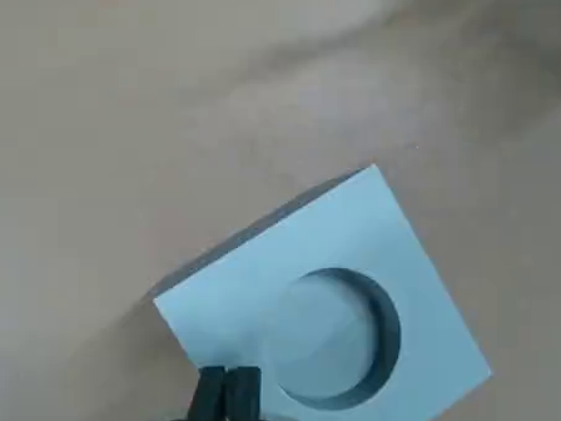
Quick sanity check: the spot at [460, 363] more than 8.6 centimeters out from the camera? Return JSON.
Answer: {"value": true}
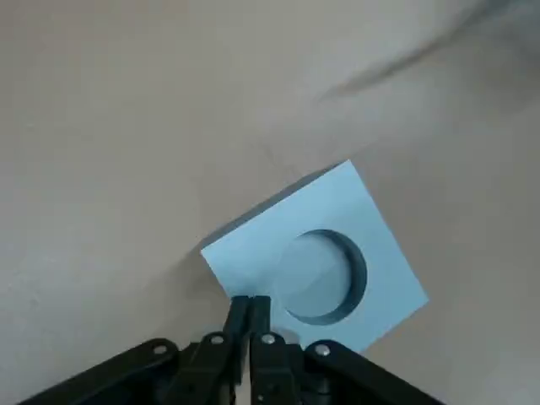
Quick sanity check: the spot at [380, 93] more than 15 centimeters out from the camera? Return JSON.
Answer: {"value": true}
